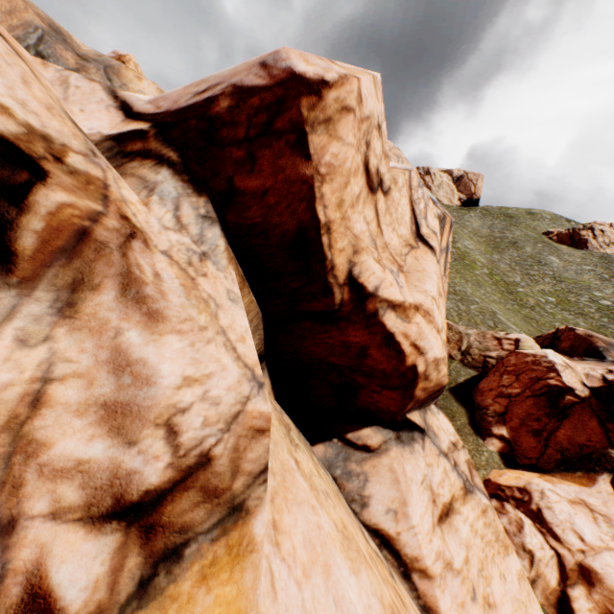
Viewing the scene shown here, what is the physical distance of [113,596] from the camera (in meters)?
3.17

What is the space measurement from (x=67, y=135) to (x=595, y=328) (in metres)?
44.1

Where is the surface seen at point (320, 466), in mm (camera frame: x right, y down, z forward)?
(326, 3746, 7199)

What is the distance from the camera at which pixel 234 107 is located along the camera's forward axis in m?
5.26

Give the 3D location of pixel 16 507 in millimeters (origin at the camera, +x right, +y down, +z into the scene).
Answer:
(-2790, 1932, 2951)

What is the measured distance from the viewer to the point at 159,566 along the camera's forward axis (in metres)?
3.39

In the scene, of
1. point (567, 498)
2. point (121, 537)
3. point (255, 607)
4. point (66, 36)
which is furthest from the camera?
point (66, 36)

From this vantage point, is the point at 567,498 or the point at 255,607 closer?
the point at 255,607

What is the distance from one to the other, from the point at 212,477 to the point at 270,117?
5.60 metres

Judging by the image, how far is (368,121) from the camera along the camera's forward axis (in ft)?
21.2

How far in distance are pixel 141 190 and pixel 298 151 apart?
109 inches

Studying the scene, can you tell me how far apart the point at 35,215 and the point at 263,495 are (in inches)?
166

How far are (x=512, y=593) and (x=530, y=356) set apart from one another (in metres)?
13.6

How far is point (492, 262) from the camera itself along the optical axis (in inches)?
1911

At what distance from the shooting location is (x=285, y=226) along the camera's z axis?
6004mm

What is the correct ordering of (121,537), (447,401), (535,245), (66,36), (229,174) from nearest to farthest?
1. (121,537)
2. (229,174)
3. (66,36)
4. (447,401)
5. (535,245)

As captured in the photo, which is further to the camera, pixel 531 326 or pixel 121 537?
pixel 531 326

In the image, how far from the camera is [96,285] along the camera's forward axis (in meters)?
3.61

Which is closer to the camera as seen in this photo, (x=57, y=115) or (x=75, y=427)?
(x=75, y=427)

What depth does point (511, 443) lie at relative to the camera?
15305 millimetres

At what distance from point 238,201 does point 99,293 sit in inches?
126

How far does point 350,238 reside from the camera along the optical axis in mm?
6637

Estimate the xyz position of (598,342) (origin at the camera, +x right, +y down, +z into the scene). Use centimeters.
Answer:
(2143, 258, 2259)
